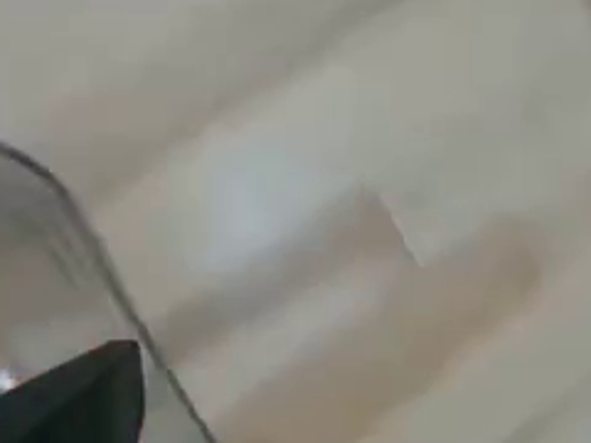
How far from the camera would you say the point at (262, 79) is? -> 31 centimeters.
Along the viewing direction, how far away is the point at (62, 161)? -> 28 centimeters.
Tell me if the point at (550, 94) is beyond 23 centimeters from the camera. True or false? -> True.
